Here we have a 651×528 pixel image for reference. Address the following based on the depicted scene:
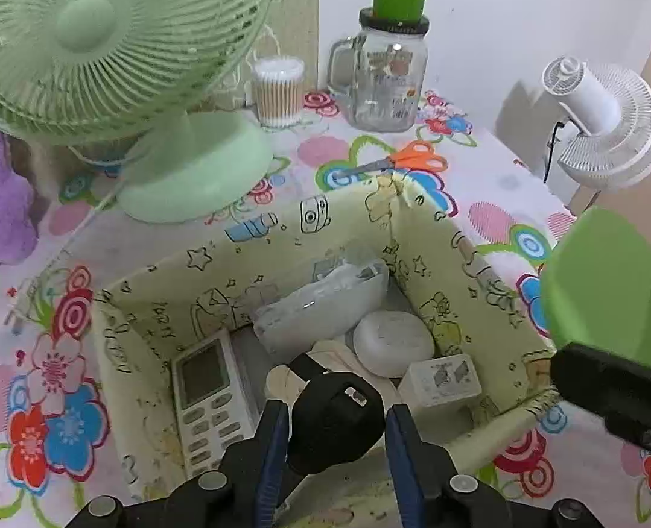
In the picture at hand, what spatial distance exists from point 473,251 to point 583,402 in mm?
116

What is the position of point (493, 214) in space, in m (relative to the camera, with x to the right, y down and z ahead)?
(0.164, -0.053, 0.338)

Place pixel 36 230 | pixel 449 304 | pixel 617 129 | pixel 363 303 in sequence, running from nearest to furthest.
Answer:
pixel 449 304 → pixel 363 303 → pixel 36 230 → pixel 617 129

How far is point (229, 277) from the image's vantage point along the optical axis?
0.653 feet

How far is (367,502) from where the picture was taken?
127 millimetres

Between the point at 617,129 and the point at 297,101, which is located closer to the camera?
the point at 297,101

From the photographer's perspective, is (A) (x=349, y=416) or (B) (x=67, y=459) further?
(B) (x=67, y=459)

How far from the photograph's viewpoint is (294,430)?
116 millimetres

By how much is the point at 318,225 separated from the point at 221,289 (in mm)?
65

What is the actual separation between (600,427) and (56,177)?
0.625m

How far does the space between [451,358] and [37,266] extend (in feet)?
1.275

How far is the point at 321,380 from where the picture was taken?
0.404 feet

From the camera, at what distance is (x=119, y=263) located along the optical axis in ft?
0.981

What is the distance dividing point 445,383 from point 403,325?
0.055 metres

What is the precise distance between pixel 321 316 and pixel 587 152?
66.5 cm

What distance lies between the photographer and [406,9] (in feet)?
0.968

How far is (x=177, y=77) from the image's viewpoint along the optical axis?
0.640 feet

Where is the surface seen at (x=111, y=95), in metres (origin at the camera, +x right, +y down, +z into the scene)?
(-0.128, -0.107, 0.181)

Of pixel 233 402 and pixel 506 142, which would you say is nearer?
pixel 233 402

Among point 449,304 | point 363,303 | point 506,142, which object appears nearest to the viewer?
point 449,304

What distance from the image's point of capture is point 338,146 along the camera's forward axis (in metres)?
0.393

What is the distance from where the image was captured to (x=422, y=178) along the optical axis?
364 millimetres

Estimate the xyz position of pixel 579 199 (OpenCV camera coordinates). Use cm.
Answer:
(93.2, -27.5, 112.9)
